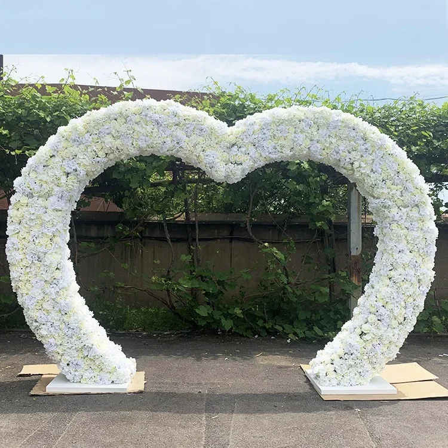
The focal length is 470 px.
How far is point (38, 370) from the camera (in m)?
4.336
